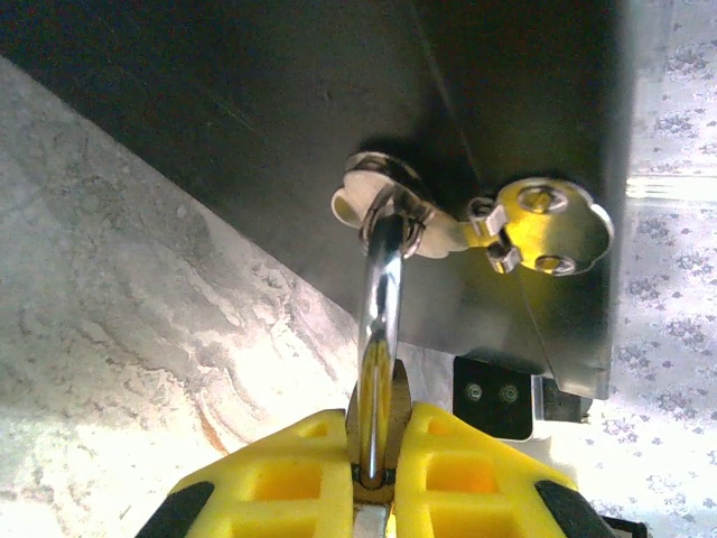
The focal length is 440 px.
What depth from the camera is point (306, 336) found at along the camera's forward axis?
0.142 meters

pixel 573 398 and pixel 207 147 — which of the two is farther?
pixel 573 398

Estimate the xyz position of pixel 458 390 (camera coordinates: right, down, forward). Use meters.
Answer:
(0.047, 0.060, 0.218)

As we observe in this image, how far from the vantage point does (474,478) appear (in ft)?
0.225

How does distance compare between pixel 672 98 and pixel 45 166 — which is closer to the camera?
pixel 45 166

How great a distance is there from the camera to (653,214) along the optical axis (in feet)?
2.514

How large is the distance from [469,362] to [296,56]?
0.639 ft

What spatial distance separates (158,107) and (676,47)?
68.6cm

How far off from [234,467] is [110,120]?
6.2cm

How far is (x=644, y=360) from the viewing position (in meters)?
0.680

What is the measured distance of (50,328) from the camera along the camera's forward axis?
79 mm

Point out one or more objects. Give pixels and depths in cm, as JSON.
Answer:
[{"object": "padlock", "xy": [380, 279], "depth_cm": 5.9}]

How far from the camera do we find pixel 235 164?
2.94 inches

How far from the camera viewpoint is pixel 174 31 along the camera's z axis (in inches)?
1.96

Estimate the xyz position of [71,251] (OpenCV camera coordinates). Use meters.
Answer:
(-0.054, -0.003, 0.080)

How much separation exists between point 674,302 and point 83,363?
824mm

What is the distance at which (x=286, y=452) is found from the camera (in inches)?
2.82

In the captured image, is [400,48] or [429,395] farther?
[429,395]
